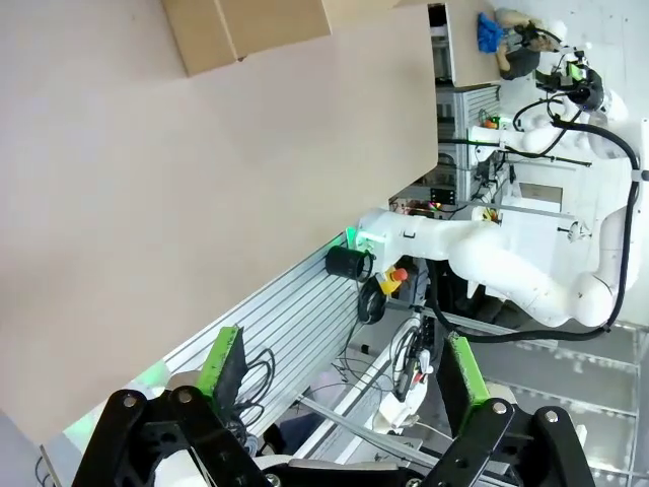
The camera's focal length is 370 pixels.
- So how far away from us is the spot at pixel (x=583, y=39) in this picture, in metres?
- 2.235 metres
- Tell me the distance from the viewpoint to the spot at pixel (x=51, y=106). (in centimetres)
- 28.8 centimetres
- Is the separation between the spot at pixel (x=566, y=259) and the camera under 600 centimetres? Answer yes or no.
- Yes
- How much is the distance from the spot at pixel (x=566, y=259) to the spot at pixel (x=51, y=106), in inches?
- 164.0 inches
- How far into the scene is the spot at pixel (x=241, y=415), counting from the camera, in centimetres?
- 79.3 centimetres
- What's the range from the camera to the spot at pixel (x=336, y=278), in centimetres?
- 102.0 centimetres
